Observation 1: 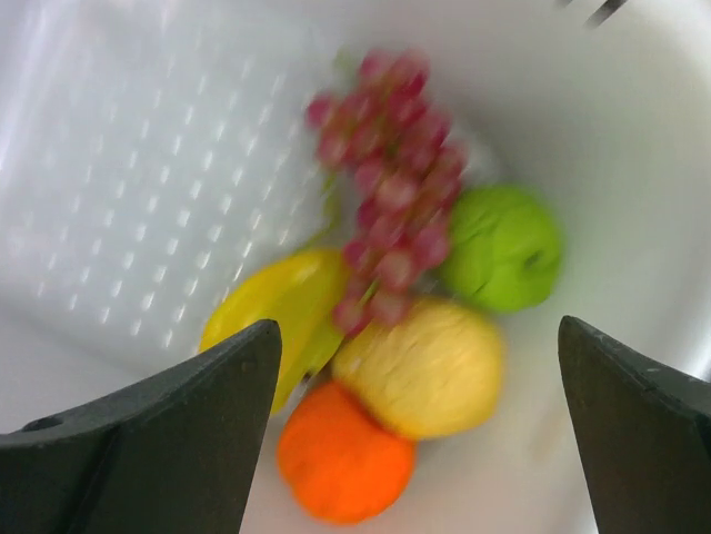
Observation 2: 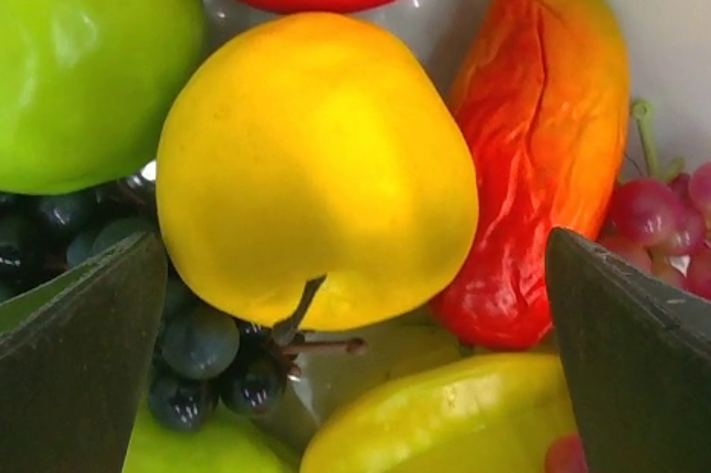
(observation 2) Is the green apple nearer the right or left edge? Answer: left
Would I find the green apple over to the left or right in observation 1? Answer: right
